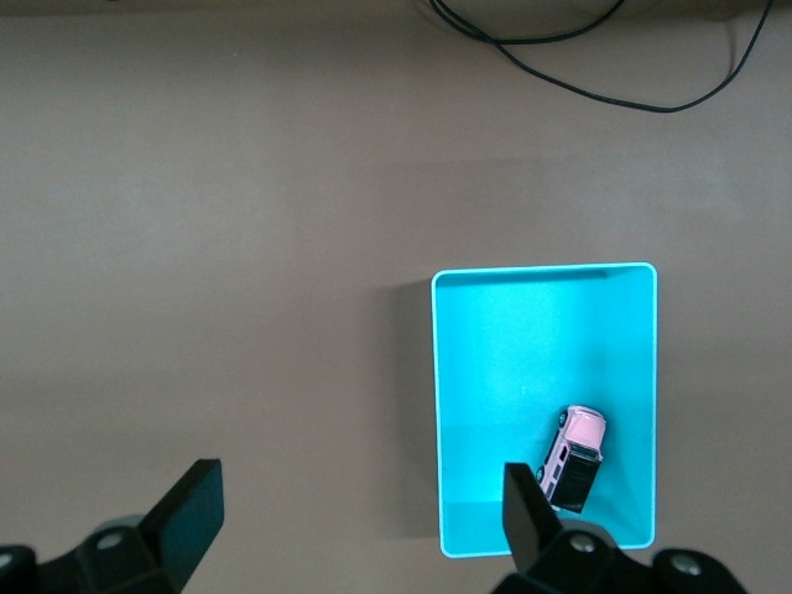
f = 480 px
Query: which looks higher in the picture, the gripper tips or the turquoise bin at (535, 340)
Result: The turquoise bin at (535, 340) is higher in the picture.
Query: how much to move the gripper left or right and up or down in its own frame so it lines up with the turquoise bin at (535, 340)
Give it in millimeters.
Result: You'd move 176 millimeters to the right and 37 millimeters down.
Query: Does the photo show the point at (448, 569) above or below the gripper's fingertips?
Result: In the photo, the point at (448, 569) is below the gripper's fingertips.
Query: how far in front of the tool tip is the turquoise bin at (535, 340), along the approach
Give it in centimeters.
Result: Around 40.2 centimeters to go.
